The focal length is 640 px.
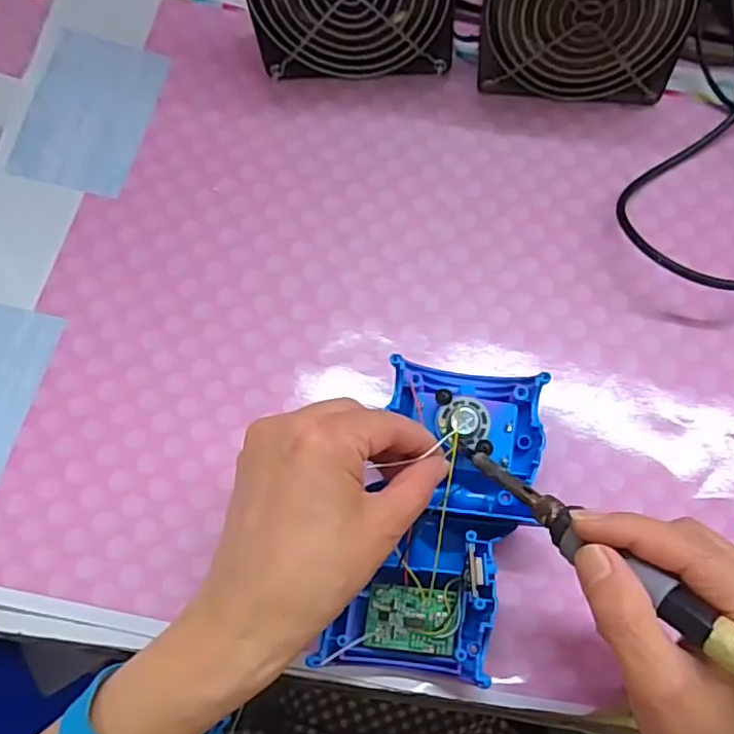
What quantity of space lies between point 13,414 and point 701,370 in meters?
0.384

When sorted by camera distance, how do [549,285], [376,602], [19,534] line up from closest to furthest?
[376,602], [19,534], [549,285]

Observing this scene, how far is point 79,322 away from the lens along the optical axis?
0.397m

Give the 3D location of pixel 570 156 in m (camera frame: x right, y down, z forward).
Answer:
(0.133, -0.131, 0.422)

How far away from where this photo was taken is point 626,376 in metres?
0.352

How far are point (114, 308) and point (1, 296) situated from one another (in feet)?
0.214

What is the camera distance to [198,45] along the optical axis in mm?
474

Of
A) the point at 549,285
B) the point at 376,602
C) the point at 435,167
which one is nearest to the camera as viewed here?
the point at 376,602

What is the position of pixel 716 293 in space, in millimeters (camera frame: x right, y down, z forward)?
(210, -43, 372)

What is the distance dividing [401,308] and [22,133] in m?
0.260

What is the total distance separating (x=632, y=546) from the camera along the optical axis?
0.220 meters

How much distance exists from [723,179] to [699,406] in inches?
6.16

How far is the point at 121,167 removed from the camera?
0.445m

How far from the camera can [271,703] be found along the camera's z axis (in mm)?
461

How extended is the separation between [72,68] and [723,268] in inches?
16.78

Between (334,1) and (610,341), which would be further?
(334,1)

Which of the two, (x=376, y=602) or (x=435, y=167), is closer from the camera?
(x=376, y=602)

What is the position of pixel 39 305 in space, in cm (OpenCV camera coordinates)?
(-18.5, -3.0, 40.5)

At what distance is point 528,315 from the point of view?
1.235 ft

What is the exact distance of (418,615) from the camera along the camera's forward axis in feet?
0.963

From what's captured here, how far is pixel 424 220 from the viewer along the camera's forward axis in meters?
0.409

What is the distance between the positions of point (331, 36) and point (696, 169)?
0.787 feet

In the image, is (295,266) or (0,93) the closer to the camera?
(295,266)
